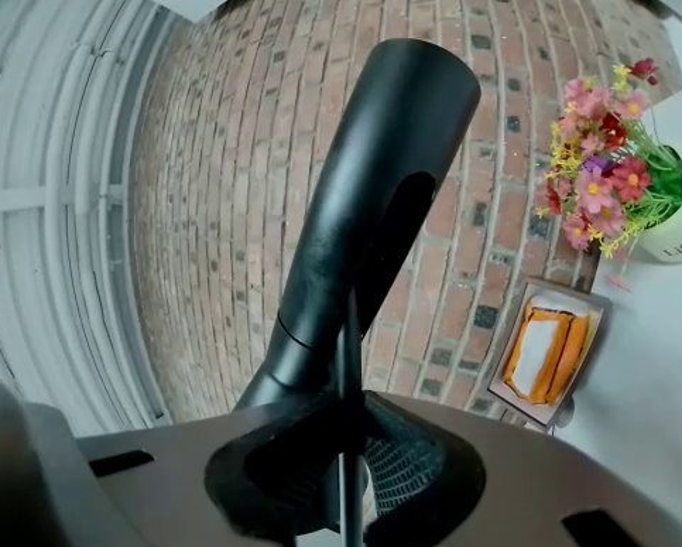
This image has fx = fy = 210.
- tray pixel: column 549, row 349
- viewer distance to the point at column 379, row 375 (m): 0.42
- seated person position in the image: Not in view
